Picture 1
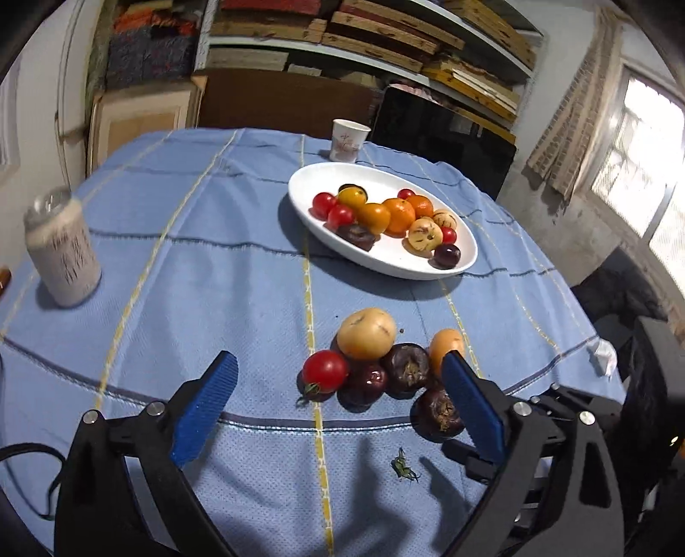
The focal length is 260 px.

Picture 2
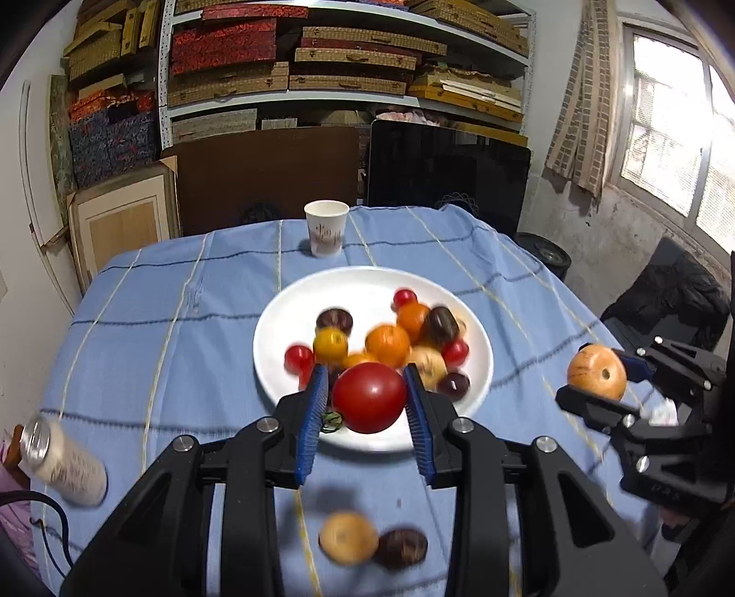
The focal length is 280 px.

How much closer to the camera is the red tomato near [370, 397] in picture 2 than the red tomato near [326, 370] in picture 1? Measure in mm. 55 millimetres.
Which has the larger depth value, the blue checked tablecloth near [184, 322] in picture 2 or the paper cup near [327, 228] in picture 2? The paper cup.
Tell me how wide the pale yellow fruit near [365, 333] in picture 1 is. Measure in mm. Approx. 42 millimetres.
